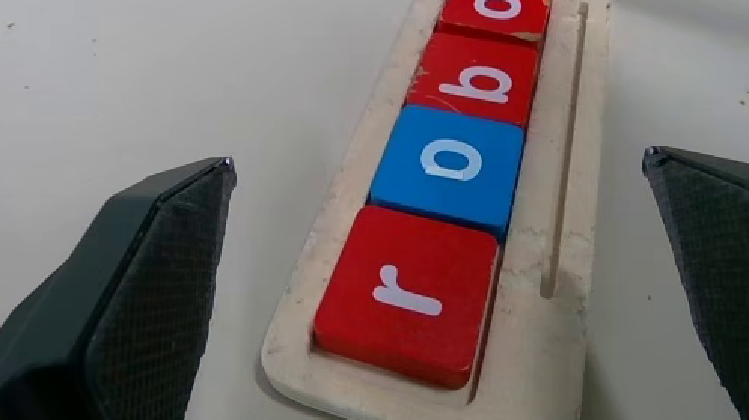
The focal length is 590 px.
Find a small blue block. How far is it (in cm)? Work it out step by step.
Pixel: (451, 166)
Endpoints: (386, 149), (514, 184)
Size in pixels = √((514 - 386)² + (184 - 149)²) = 133 px
Physical size ≈ 3.1 cm
Distance from the camera = focal length × physical size / size in pixels = 590 × 3.1 / 133 = 13.8 cm
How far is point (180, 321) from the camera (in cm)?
7.6
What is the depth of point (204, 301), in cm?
8.8
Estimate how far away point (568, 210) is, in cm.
14.0
